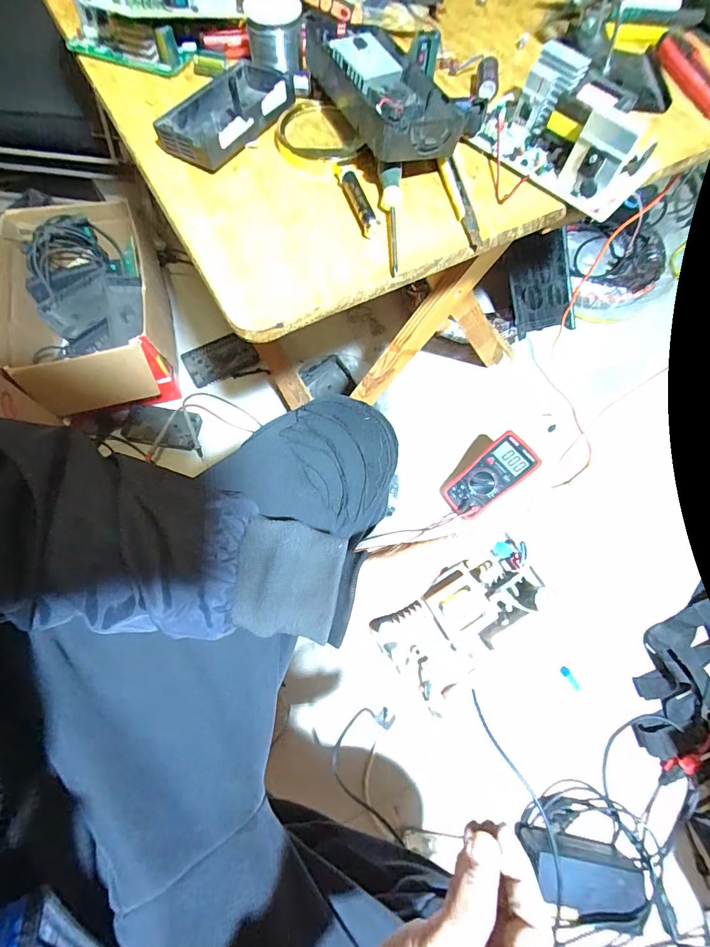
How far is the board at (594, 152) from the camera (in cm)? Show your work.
Edge pixels: (506, 93), (627, 199)
Actual size ≈ 14.7 cm
Size in pixels = sqrt((627 - 506)^2 + (199 - 93)^2) = 161 px
Focal length ≈ 400 px
Distance = focal length * actual size / size in pixels = 400 * 14.7 / 161 = 36.5 cm
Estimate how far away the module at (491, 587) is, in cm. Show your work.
Edge pixels: (439, 628), (535, 570)
Actual size ≈ 8.1 cm
Size in pixels = sqrt((535 - 439)^2 + (628 - 570)^2) = 112 px
Distance = focal length * actual size / size in pixels = 400 * 8.1 / 112 = 28.9 cm
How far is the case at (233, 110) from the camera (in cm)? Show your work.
Edge pixels: (172, 156), (282, 74)
Actual size ≈ 12.8 cm
Size in pixels = sqrt((282 - 172)^2 + (156 - 74)^2) = 137 px
Distance = focal length * actual size / size in pixels = 400 * 12.8 / 137 = 37.4 cm
